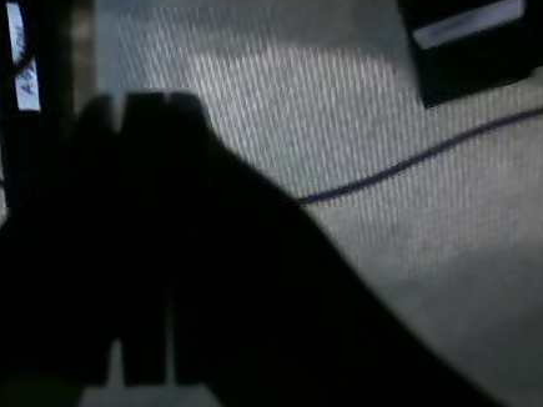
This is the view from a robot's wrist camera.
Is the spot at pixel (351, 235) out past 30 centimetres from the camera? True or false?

true

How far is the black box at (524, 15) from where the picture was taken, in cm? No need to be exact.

roughly 59 centimetres

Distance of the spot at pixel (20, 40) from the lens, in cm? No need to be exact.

roughly 56 centimetres

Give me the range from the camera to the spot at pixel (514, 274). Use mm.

roughly 776 millimetres

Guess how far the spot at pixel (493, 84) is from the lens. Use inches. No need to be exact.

roughly 25 inches

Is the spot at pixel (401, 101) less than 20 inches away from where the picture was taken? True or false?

false

